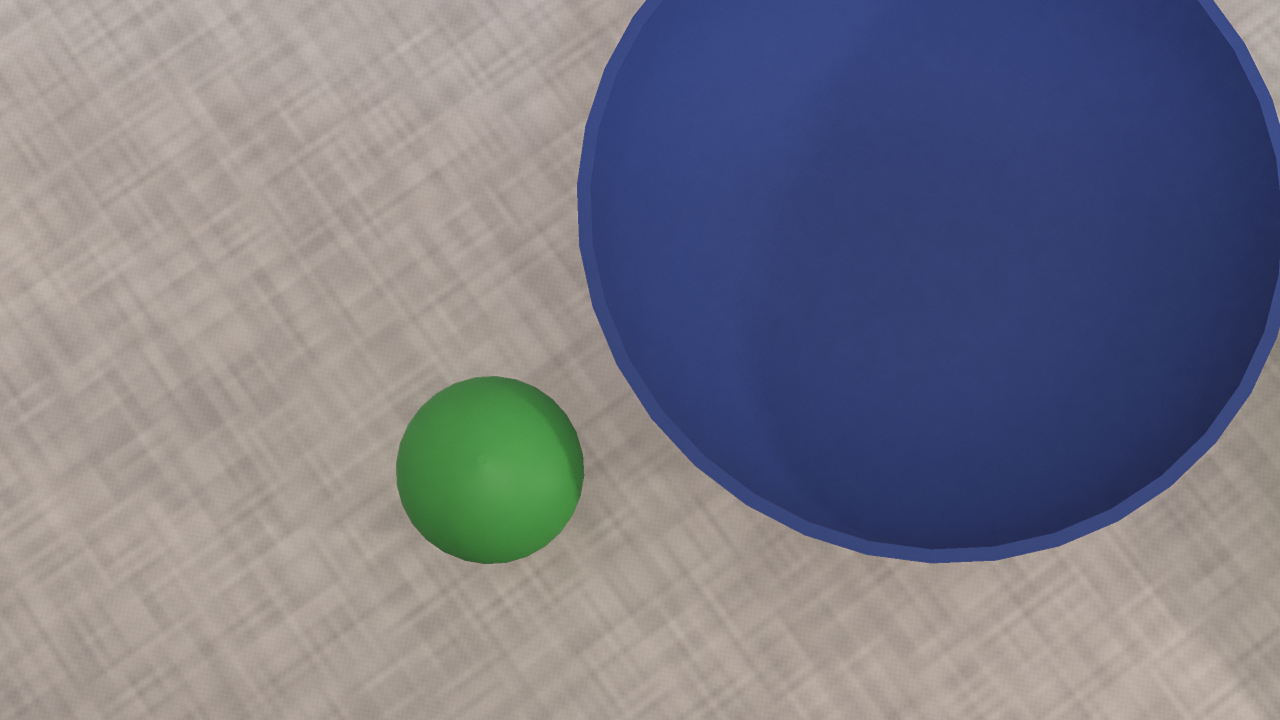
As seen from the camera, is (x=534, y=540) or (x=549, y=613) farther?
(x=549, y=613)

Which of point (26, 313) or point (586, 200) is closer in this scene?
point (586, 200)

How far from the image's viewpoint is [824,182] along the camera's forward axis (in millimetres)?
401

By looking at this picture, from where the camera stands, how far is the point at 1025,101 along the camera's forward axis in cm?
40.1

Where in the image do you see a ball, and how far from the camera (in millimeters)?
(490, 470), 350 millimeters

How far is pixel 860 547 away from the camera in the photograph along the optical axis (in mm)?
346

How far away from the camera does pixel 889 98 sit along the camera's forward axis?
0.404 metres

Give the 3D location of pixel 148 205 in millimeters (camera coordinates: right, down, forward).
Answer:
(-122, -38, 403)

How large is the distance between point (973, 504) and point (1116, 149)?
9.6cm

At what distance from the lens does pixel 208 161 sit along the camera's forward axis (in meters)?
0.405

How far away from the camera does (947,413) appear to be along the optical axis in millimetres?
391

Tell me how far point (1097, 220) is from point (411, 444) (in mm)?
175

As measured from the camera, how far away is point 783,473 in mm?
369

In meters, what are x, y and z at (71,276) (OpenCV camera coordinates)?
(-0.140, -0.021, 0.400)

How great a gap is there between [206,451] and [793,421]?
5.58 inches

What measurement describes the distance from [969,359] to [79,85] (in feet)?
0.760

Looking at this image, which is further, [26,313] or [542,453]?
[26,313]

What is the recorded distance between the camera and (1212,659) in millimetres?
386
